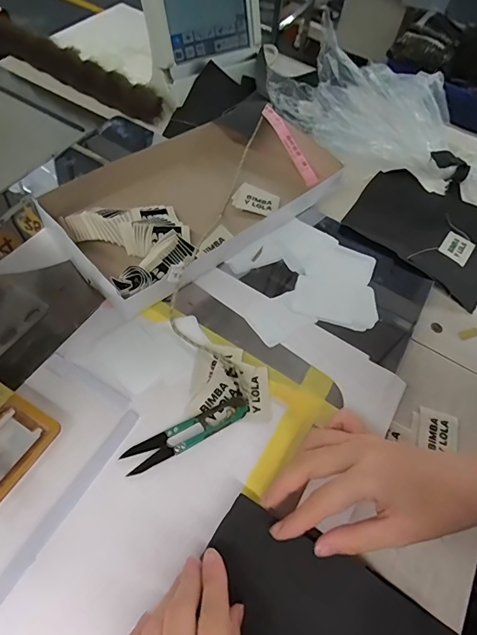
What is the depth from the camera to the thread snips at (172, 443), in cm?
32.7
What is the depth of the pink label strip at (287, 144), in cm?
51.6
